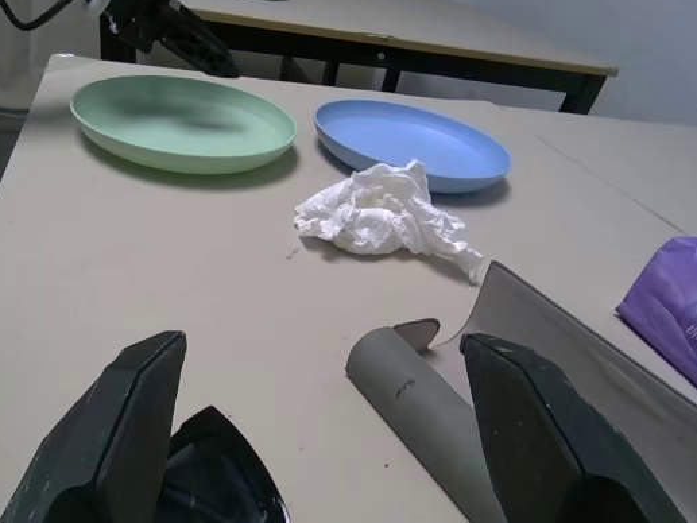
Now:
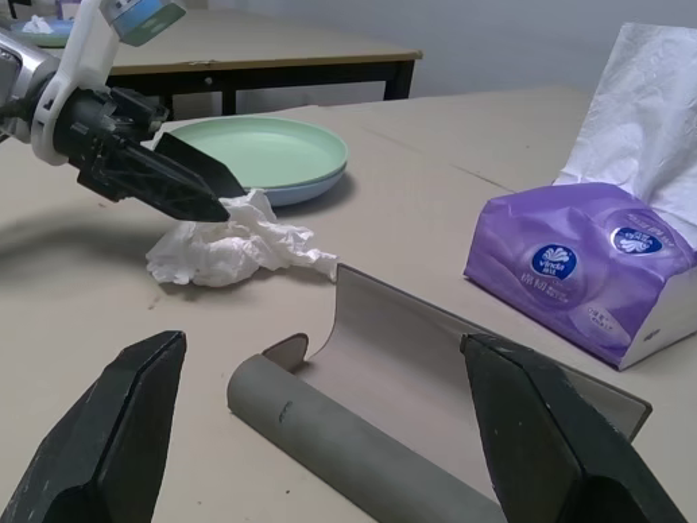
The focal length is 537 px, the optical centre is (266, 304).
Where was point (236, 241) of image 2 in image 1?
[386, 213]
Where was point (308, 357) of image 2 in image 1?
[432, 346]
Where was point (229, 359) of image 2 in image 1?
[355, 325]
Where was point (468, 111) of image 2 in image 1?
[658, 142]
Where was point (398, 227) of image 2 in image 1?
[552, 244]
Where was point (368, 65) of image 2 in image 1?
[552, 72]
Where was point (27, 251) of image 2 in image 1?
[185, 176]
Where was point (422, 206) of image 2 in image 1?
[583, 230]
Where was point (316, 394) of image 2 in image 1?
[440, 381]
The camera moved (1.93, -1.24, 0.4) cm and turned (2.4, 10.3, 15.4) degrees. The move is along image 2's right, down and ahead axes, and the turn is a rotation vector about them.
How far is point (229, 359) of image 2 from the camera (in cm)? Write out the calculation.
Same point in image 1: (355, 325)
Lens distortion: small
Corrected for the turn = (355, 325) rotated by (-2.4, -10.3, -15.4) degrees = (264, 336)
Parallax in x = 264 - 229 = 35 px
Pixels from centre = 264 - 266 = -2 px
Depth = (focal length × move right - pixels from centre × move ahead) / parallax = (537 × 1.93 - (-2) × 0.4) / 35 = (1036.41 - (-0.8)) / 35 = 1037.21 / 35 = 29.6 cm
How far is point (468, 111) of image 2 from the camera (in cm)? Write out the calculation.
Same point in image 1: (658, 142)
Lens distortion: small
Corrected for the turn = (658, 142) rotated by (-2.4, -10.3, -15.4) degrees = (477, 105)
Parallax in x = 477 - 468 = 9 px, too small to triangulate
Depth by eye ≈ 85.6 cm
